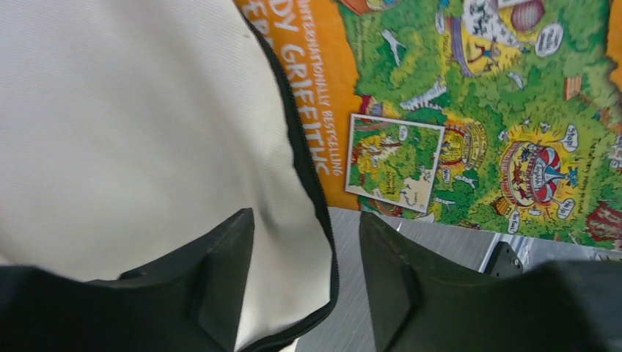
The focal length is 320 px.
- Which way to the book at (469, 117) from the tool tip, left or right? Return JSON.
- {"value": "right"}
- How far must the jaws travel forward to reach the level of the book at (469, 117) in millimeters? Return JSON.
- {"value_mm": 9}
